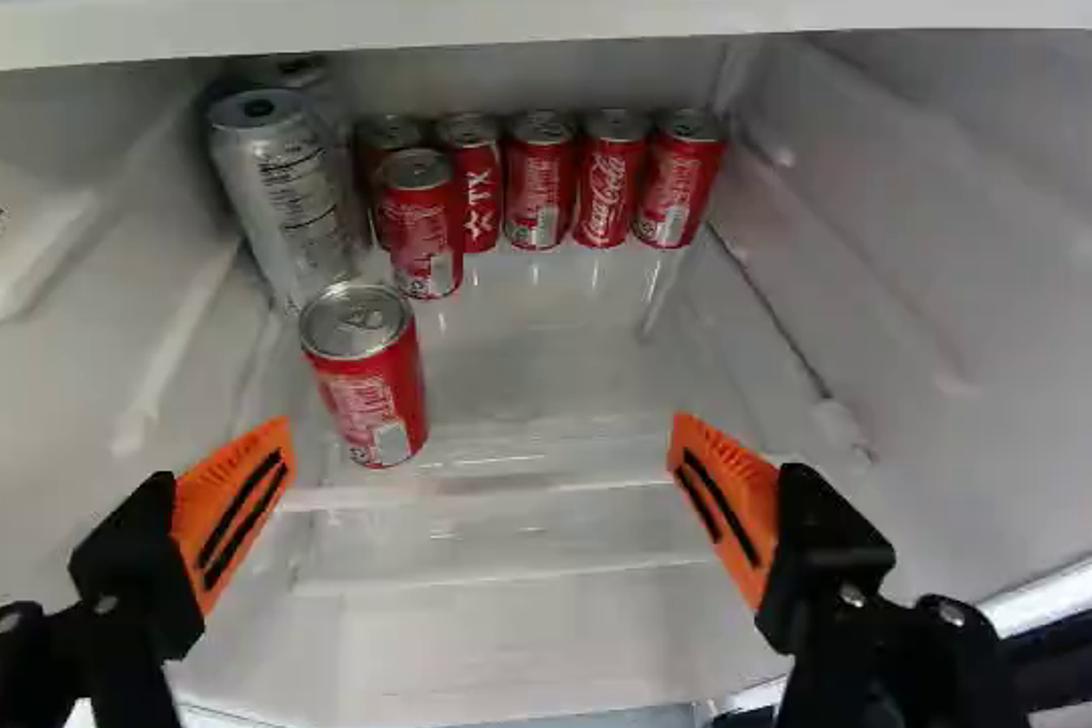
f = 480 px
Length of the red drink can at (613, 150) (longest side)? Measure in m. Round it. Reply in plain English.
I'd guess 0.11 m.
How wide should I open the fingers to get around the red drink can at (613, 150)? Measure in m. Round it. Reply in plain English.
Approximately 0.05 m.
whats closer to the camera the silver can at (267, 138) or the red drink can at (613, 150)
Reply in plain English.
The silver can is in front.
